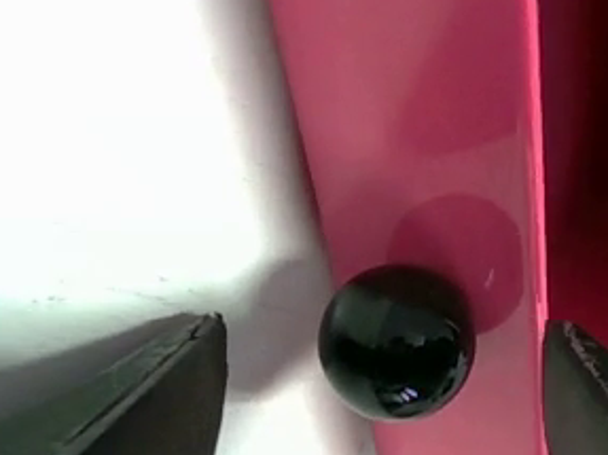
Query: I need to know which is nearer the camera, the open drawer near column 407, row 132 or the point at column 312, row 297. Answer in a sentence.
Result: When the open drawer near column 407, row 132 and the point at column 312, row 297 are compared by distance to the camera, the closer is the open drawer near column 407, row 132.
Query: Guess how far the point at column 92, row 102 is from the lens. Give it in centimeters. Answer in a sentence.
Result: The point at column 92, row 102 lies at roughly 12.5 centimeters from the camera.
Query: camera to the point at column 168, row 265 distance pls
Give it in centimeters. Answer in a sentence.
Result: The range from the camera to the point at column 168, row 265 is 14.4 centimeters.
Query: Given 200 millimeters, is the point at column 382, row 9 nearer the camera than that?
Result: yep
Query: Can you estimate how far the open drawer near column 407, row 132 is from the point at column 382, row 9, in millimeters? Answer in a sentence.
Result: Going straight from the point at column 382, row 9 to the open drawer near column 407, row 132 covers 22 millimeters.
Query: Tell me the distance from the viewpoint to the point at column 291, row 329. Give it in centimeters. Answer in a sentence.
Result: The point at column 291, row 329 appears at a camera distance of 18.0 centimeters.
